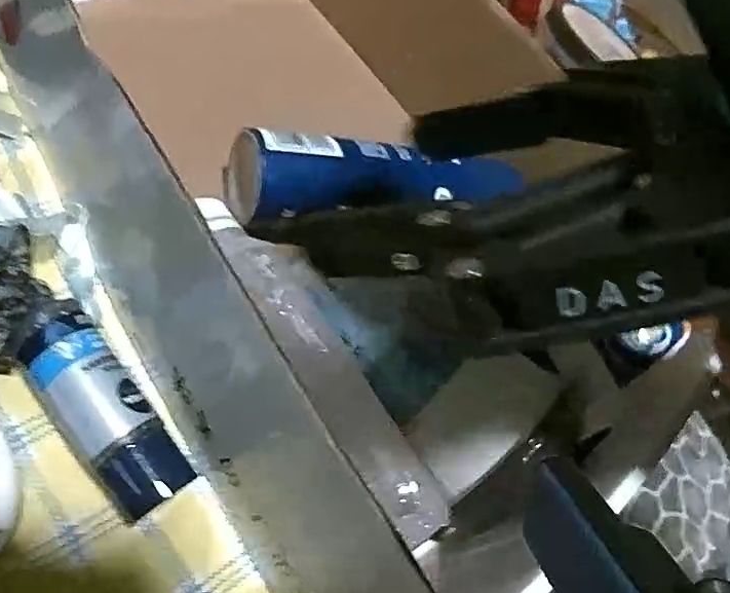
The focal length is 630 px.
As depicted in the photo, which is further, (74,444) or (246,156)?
(246,156)

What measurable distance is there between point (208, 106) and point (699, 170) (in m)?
0.29

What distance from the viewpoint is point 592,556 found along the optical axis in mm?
86

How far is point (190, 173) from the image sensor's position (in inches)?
12.50

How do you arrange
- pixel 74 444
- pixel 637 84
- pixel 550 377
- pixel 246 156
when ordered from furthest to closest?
1. pixel 246 156
2. pixel 550 377
3. pixel 74 444
4. pixel 637 84

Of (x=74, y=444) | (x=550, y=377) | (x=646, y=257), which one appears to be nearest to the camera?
(x=646, y=257)

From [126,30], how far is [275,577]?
1.048 ft

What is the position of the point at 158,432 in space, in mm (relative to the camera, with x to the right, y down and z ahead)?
(-74, 50, 220)

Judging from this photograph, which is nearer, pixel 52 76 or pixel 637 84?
pixel 637 84

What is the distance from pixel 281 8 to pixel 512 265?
0.38 meters

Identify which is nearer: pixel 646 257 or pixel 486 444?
pixel 646 257

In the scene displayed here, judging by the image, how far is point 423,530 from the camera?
0.21 meters

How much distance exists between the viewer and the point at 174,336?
0.716ft

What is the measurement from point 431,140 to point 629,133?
0.244 ft

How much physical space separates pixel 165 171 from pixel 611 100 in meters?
0.14

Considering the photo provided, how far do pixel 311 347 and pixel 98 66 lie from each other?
0.12 m

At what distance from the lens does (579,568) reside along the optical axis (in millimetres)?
89

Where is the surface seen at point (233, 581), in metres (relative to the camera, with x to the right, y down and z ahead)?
(-0.049, 0.114, 0.231)

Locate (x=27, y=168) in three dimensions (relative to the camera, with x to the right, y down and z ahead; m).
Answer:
(-0.162, -0.063, 0.271)

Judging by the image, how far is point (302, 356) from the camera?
22.7 cm

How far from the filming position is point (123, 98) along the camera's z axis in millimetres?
183

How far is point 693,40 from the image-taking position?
1098mm

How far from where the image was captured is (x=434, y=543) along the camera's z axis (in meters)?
0.27
